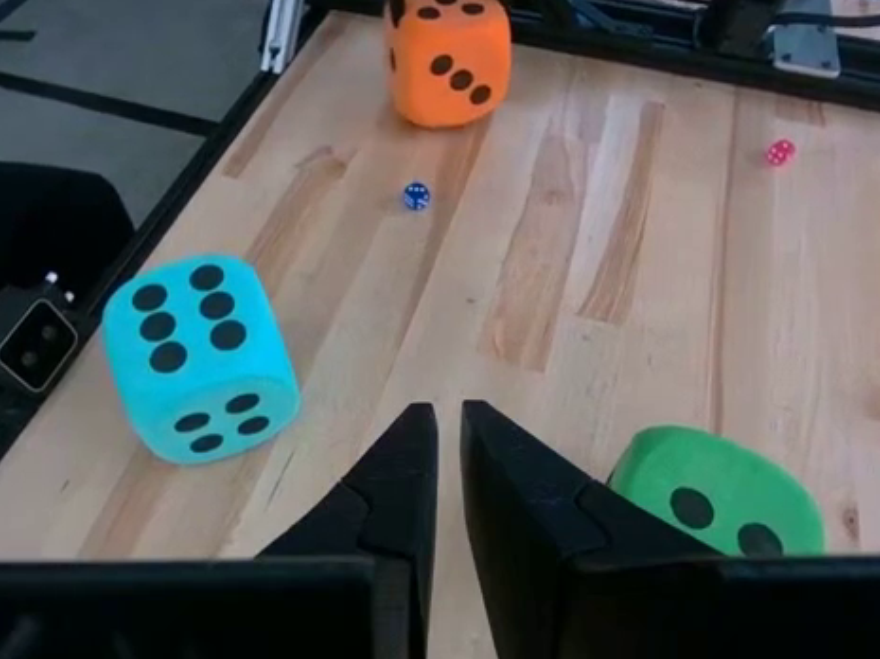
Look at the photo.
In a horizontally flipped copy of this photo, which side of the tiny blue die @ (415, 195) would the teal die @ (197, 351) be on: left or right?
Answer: right
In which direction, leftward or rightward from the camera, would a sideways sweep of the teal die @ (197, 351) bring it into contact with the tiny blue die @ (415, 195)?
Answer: rightward
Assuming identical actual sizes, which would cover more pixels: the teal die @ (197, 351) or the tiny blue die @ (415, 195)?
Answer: the teal die
